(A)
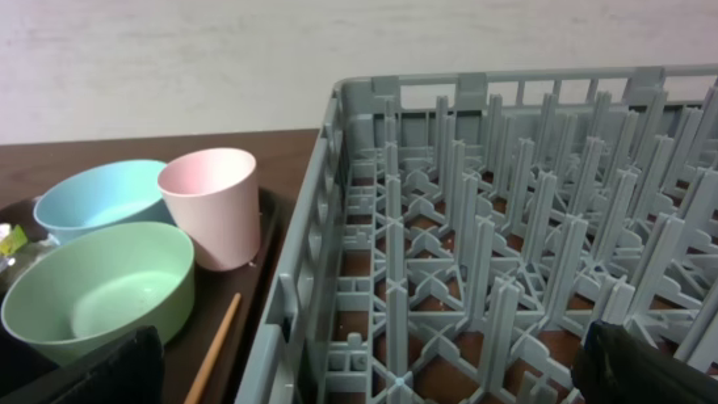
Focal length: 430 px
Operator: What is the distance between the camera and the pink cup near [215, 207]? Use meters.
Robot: 0.310
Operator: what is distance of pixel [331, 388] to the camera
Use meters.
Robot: 0.251
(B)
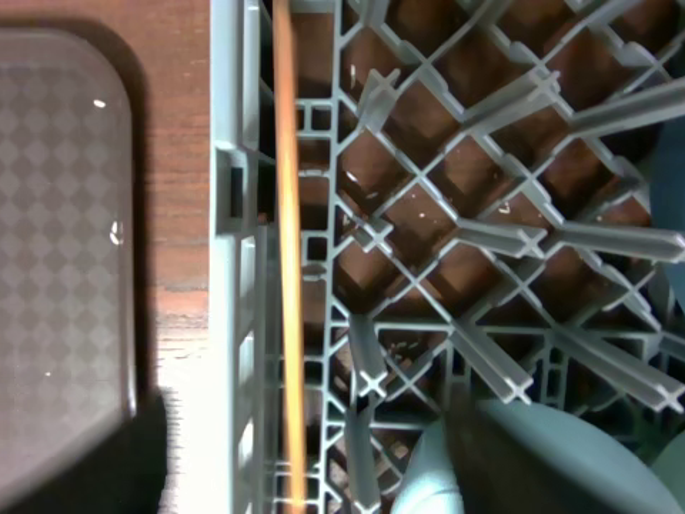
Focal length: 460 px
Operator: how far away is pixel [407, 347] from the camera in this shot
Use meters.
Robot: 0.262
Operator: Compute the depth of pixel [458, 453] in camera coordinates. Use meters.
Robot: 0.079
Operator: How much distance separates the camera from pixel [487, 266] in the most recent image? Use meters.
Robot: 0.260
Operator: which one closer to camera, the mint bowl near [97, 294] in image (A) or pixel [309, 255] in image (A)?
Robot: pixel [309, 255] in image (A)
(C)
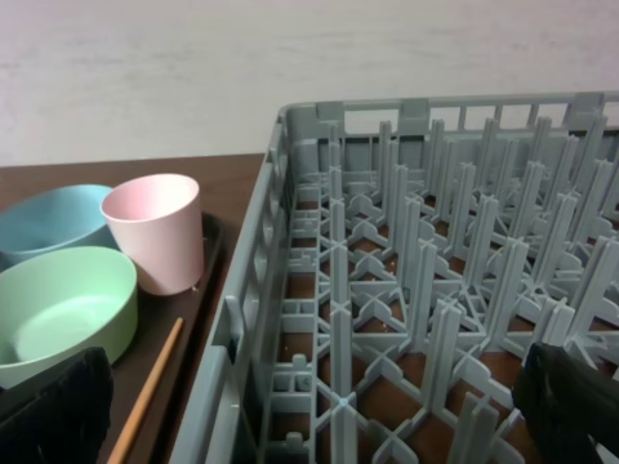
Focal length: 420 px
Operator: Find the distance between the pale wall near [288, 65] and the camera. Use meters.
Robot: 0.546
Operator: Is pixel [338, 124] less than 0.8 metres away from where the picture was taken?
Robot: Yes
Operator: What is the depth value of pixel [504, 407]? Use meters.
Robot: 0.247
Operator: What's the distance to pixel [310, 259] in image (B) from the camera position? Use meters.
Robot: 0.253
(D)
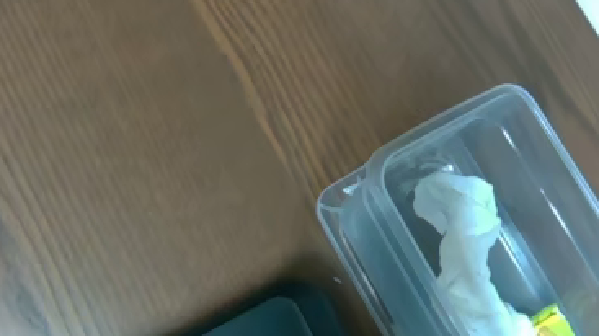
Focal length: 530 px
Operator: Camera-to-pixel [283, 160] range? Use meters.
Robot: 0.402
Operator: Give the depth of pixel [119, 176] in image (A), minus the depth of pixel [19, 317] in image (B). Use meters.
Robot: 0.172
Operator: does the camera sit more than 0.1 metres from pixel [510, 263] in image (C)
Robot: Yes
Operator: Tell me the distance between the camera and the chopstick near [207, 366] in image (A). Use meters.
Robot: 0.273
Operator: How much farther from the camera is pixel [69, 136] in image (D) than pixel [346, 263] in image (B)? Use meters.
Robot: 0.109
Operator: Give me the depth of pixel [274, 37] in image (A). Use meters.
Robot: 0.551
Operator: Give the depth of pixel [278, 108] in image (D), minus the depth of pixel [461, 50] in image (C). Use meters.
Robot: -0.121
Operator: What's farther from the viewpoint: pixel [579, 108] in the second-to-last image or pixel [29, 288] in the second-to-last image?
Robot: pixel [579, 108] in the second-to-last image
